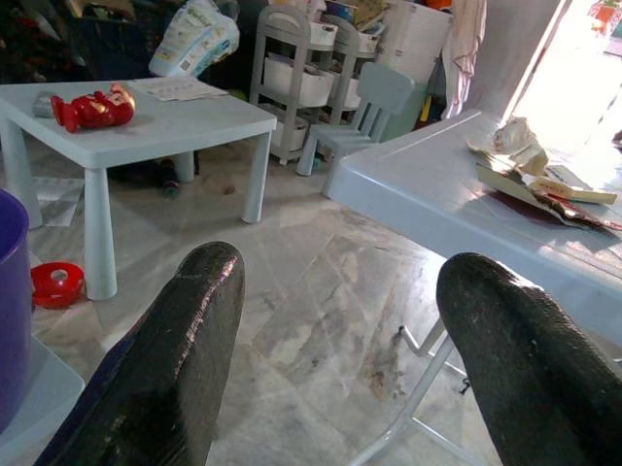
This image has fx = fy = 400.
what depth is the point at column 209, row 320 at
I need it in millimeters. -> The camera is separated from the point at column 209, row 320 by 71 mm.
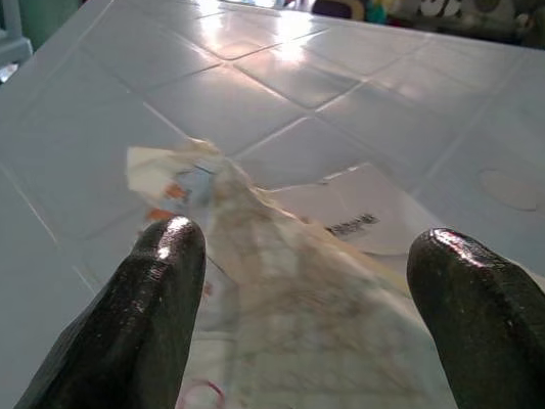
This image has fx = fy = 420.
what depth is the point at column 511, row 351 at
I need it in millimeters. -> The camera is separated from the point at column 511, row 351 by 65 mm.
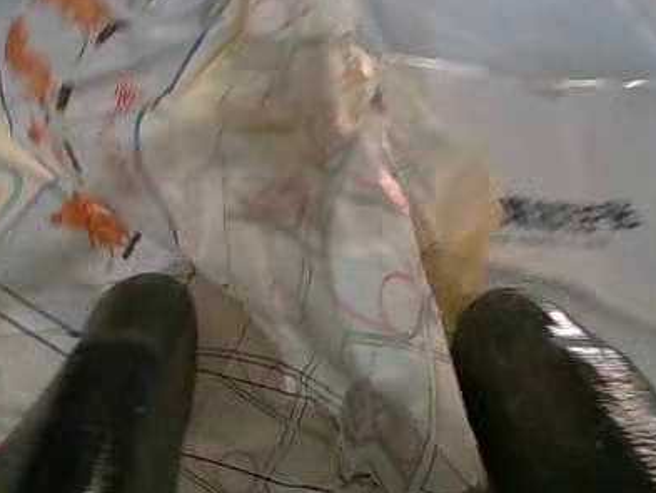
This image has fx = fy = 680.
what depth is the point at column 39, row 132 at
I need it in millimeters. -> The camera is separated from the point at column 39, row 132 by 110 mm.
